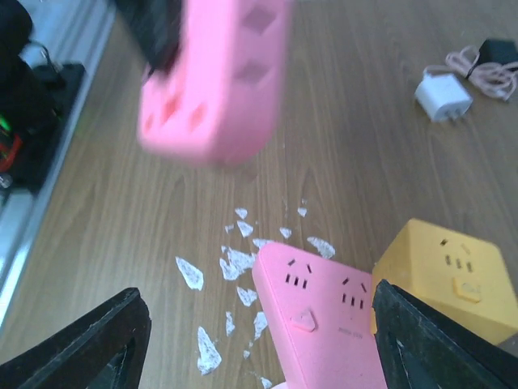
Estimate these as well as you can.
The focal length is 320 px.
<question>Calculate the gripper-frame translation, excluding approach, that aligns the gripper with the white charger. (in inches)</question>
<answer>7.8 inches right / 0.7 inches up</answer>
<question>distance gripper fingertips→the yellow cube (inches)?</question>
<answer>5.5 inches</answer>
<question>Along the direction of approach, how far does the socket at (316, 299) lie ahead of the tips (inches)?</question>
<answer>3.7 inches</answer>
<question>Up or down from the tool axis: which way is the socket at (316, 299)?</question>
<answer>down</answer>
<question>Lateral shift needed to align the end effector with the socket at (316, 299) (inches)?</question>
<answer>1.5 inches right</answer>
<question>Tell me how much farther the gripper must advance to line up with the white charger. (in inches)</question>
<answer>11.3 inches</answer>
